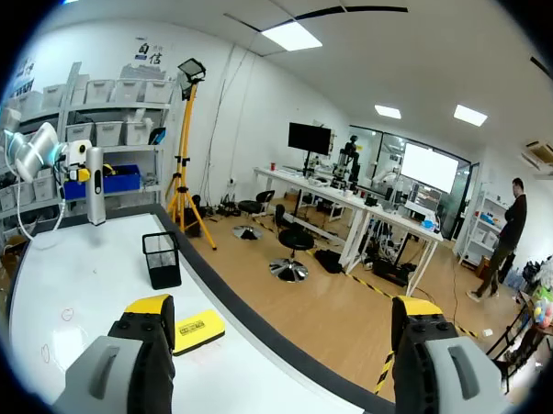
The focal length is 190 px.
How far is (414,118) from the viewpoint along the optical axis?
326.9 cm

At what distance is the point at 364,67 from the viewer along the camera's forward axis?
217.8 centimetres

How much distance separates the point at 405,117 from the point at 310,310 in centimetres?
456.3

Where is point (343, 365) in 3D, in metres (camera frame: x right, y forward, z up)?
(0.406, 0.847, -0.983)

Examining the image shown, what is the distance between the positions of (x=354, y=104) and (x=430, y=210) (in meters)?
3.587

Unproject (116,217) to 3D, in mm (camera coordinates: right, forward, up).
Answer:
(-620, 557, -30)

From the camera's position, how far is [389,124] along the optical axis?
4489mm

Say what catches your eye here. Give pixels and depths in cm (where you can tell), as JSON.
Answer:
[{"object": "held probe", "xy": [95, 185]}, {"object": "eraser", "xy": [197, 330], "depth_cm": 25.0}]

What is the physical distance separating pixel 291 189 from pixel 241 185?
1425 mm

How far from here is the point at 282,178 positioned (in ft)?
7.186

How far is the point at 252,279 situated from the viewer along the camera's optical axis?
1573mm

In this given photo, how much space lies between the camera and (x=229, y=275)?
61.60 inches

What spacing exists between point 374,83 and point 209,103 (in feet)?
8.944

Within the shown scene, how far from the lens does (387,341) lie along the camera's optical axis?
1007 mm

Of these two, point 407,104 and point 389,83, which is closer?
point 389,83

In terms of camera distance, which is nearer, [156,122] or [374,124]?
[156,122]

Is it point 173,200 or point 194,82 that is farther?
point 173,200

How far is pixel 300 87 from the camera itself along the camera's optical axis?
3.440 metres
